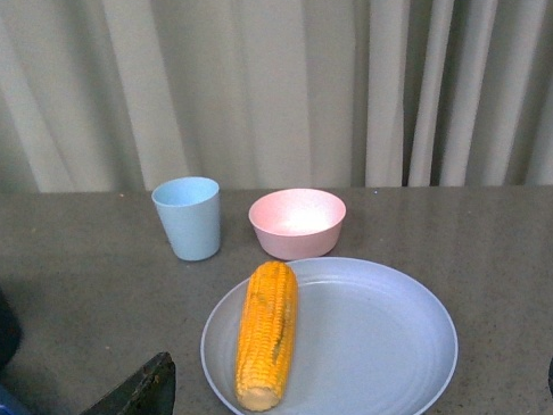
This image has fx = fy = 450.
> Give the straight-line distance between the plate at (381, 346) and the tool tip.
32.5 cm
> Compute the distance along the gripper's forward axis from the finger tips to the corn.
21.6 cm
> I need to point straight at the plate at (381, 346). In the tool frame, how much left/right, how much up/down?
4.5 cm to the right, then 20.7 cm down
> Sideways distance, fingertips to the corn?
5.4 cm to the left
